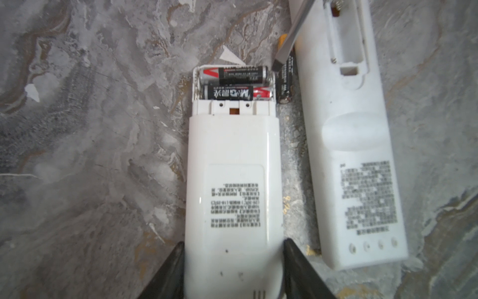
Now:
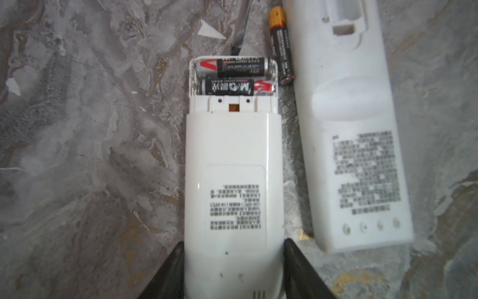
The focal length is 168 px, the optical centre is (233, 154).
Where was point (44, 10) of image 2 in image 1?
[70, 21]
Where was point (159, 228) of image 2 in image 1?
[174, 241]
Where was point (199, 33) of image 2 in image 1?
[221, 57]
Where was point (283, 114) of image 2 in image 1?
[294, 138]
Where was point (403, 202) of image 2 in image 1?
[399, 223]
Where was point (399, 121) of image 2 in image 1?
[394, 151]
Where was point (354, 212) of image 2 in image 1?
[358, 233]
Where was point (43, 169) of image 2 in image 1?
[58, 177]
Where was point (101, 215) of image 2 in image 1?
[116, 226]
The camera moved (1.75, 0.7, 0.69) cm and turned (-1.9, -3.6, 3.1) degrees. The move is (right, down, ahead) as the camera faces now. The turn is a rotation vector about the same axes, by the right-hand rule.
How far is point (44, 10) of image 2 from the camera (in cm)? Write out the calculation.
Match in image 1: (70, 21)
Lens distortion: small, but non-square pixels can throw off triangulation
Depth ≈ 11.2 cm
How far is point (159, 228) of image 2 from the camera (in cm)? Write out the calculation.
Match in image 1: (174, 241)
Lens distortion: small, but non-square pixels can throw off triangulation
Depth ≈ 10.3 cm
